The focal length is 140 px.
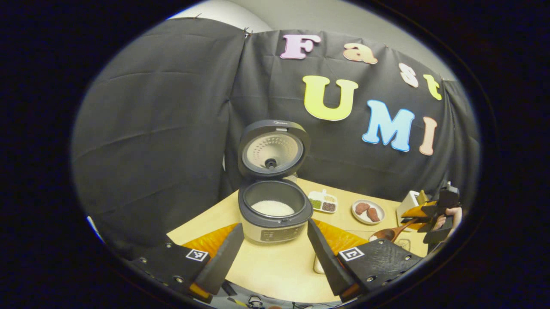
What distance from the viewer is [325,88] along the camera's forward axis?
0.73 metres

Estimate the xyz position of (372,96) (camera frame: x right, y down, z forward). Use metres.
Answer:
(0.615, -0.448, 0.627)

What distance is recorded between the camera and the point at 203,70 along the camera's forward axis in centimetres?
65.0

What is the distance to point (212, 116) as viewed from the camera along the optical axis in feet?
2.74

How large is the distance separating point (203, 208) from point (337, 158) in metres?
1.07

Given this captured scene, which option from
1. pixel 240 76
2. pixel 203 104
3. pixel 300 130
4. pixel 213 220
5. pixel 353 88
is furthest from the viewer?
pixel 240 76

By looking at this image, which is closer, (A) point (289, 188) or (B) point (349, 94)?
(A) point (289, 188)

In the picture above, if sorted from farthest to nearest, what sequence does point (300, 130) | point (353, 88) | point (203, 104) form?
point (203, 104) → point (353, 88) → point (300, 130)

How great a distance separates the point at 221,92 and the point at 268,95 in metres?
0.35

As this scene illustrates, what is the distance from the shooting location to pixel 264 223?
33.2cm

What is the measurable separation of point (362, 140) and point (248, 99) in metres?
0.85

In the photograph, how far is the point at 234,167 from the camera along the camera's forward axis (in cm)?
110.6

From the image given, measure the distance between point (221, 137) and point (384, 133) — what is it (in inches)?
44.87

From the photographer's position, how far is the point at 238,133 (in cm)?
100.1

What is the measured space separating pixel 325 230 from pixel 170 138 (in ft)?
2.87

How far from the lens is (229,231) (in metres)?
0.12

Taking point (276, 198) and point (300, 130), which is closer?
point (300, 130)

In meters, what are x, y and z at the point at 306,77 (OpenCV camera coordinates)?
(0.202, -0.609, 0.742)

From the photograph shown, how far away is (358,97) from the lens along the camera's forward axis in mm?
670

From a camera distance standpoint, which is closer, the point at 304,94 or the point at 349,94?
the point at 349,94

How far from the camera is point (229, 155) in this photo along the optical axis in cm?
106.5

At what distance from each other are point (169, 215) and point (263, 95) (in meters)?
1.17

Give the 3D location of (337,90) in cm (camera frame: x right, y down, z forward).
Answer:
(39.2, -48.5, 70.6)
